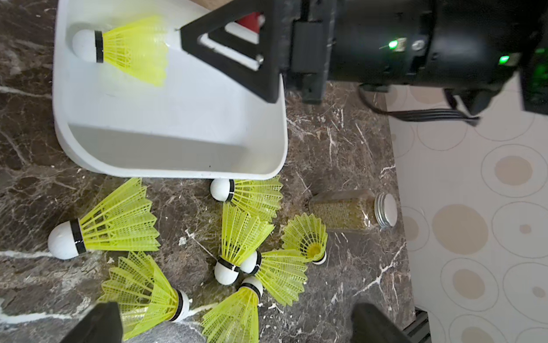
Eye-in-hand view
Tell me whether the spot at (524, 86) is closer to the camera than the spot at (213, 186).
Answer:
yes
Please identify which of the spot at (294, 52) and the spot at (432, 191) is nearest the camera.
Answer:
Pretty sure it's the spot at (294, 52).
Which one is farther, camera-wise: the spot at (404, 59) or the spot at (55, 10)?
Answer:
The spot at (55, 10) is the more distant one.
